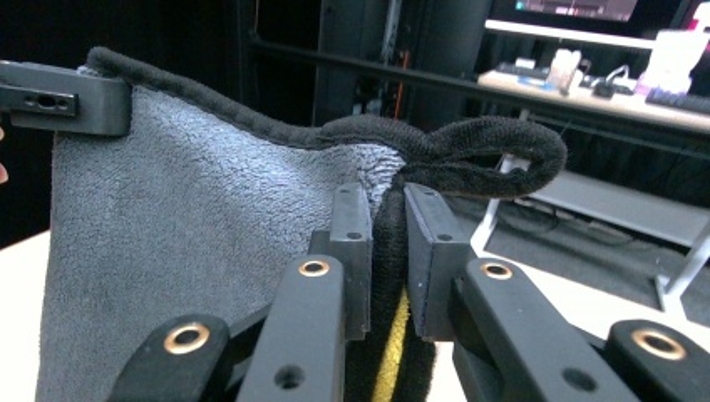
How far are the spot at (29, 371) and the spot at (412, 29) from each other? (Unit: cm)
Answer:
approx. 199.4 cm
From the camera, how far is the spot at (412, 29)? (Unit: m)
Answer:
approx. 1.904 m
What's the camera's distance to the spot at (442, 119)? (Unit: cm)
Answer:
approx. 160.3 cm
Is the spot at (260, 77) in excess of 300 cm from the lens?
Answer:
nope
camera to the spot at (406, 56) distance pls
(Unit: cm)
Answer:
approx. 198.2 cm
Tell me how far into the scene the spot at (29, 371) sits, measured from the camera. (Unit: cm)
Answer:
approx. 31.0 cm
